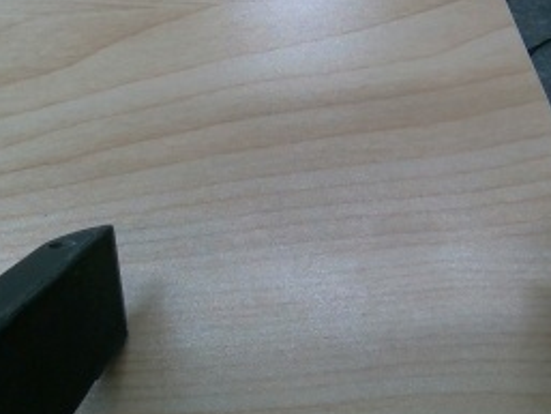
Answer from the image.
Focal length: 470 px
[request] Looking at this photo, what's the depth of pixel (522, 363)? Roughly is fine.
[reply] about 9 centimeters
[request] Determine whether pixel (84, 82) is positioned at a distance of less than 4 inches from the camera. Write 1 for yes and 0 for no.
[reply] 0
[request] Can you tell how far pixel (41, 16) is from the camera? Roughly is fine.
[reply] about 14 centimeters
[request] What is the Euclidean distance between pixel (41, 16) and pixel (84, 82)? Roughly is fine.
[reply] about 3 centimeters
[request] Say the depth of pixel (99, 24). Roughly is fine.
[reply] about 14 centimeters
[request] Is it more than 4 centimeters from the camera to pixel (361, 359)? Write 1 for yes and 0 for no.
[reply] 1
